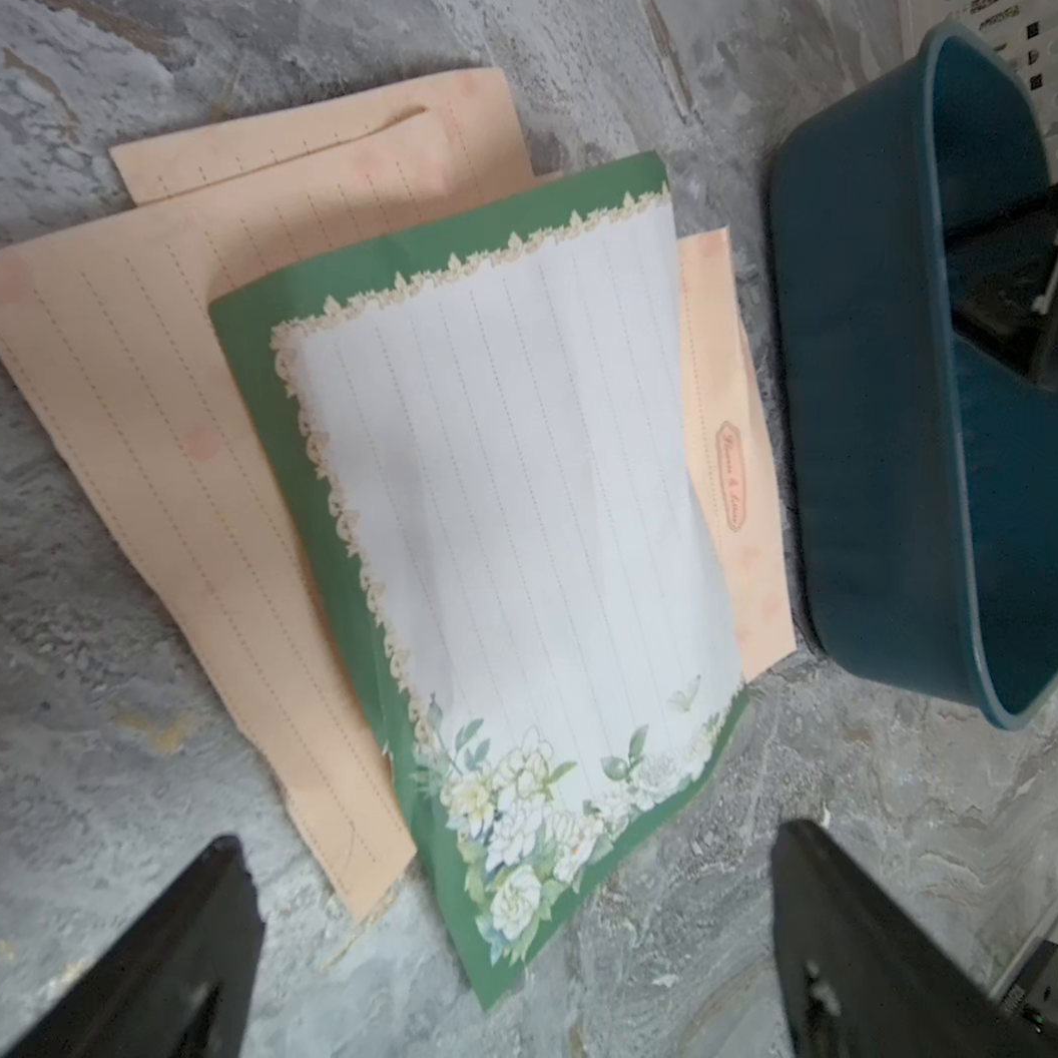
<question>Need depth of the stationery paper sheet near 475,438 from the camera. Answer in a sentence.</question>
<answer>The distance between the lens and the stationery paper sheet near 475,438 is 14.8 centimeters.</answer>
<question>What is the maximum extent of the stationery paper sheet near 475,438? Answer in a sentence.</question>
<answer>At its longest, the stationery paper sheet near 475,438 measures roughly 16.5 centimeters.</answer>
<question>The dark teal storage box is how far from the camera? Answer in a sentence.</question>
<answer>The distance from the camera to the dark teal storage box comes out to 22.0 centimeters.</answer>
